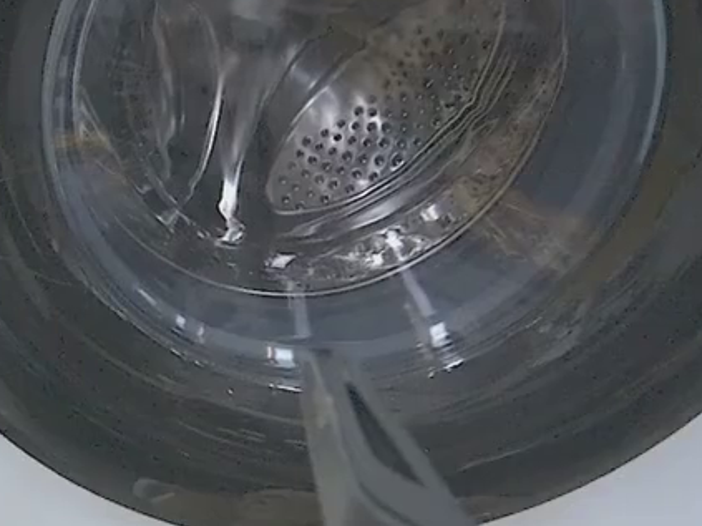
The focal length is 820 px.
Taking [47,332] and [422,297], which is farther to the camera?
[422,297]

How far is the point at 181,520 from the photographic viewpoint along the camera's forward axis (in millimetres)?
474

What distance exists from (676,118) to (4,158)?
33.8 centimetres

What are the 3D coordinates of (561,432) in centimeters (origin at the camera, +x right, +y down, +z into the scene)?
(11.2, 9.5, 47.8)

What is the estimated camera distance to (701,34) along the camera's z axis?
0.42m

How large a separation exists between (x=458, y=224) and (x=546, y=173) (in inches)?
2.17

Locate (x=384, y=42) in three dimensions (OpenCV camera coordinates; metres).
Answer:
(0.014, -0.114, 0.448)

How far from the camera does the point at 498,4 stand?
1.460ft

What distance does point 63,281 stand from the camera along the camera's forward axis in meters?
0.43

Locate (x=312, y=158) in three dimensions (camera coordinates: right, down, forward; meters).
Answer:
(-0.024, -0.058, 0.473)

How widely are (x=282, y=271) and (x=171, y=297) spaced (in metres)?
0.07

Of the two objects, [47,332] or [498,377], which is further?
[498,377]

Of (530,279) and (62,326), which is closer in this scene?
(62,326)

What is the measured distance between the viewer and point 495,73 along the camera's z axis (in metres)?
0.47

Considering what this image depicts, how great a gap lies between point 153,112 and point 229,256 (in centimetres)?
10.0

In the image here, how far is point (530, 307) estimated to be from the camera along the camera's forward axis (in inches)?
19.60

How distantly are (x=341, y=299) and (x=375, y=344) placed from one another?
0.03 meters

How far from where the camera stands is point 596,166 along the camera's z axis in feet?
1.58

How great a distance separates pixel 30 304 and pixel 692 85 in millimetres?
348

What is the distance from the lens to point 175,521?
0.48 metres

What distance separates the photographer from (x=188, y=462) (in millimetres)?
463
